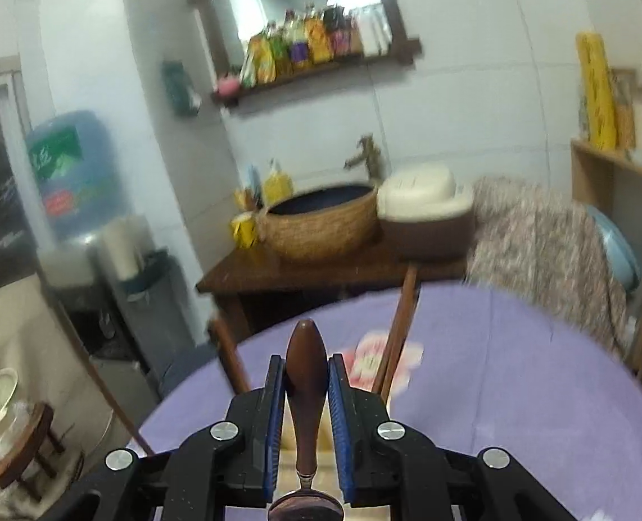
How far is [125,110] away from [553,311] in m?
1.357

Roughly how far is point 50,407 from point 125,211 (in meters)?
0.682

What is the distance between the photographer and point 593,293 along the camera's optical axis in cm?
69.1

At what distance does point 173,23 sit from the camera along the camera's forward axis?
968mm

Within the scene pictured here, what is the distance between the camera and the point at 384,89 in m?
1.071

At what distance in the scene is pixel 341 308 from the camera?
668 mm

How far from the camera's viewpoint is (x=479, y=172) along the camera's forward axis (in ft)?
3.632

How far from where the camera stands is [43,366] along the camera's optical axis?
2.841ft

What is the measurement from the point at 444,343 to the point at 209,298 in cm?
84.0

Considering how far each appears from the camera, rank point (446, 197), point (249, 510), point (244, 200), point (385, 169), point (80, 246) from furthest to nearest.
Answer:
point (244, 200) > point (385, 169) > point (80, 246) > point (446, 197) > point (249, 510)

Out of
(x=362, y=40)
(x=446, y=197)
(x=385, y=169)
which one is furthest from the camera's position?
(x=385, y=169)

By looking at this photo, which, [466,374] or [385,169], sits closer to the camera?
[466,374]

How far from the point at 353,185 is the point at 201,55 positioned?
2.619 ft

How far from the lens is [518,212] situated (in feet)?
2.357

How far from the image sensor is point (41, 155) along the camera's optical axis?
745mm

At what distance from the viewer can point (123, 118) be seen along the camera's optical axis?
90.4cm

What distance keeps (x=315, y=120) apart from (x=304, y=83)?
0.484 feet

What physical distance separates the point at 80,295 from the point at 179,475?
1113 millimetres

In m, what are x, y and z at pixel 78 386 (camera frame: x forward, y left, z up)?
(0.991, 0.900, -0.460)

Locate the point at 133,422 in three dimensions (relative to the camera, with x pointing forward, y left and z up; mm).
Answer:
(1160, 770, -663)

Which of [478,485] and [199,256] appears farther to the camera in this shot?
[199,256]

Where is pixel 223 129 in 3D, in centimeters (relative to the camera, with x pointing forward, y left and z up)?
(126.6, 38.0, 52.2)
